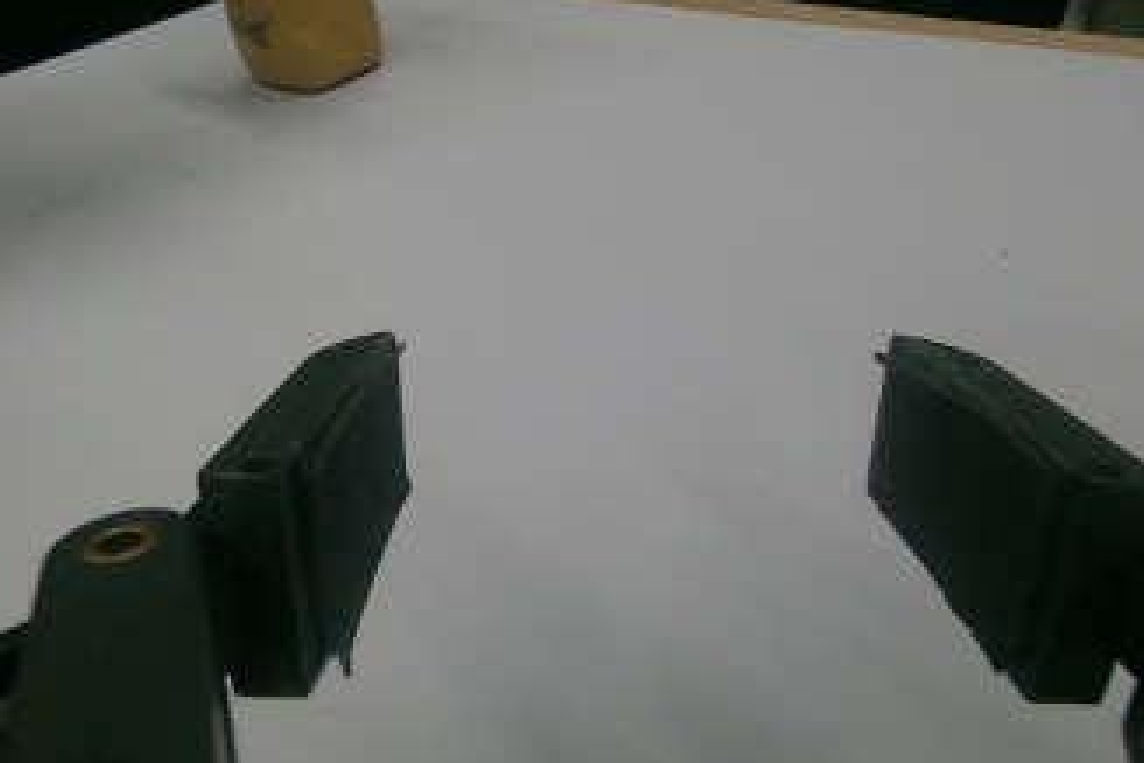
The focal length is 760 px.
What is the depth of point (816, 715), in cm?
14.2
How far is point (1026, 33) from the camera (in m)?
0.433
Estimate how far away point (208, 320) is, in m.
0.258
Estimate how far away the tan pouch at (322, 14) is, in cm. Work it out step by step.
Physical size ≈ 7.6 cm
Endpoints: (229, 14), (376, 14)
Size in the image = 376 − 229 = 147 px
Depth = focal length × physical size / size in the image = 760 × 7.6 / 147 = 39.3 cm
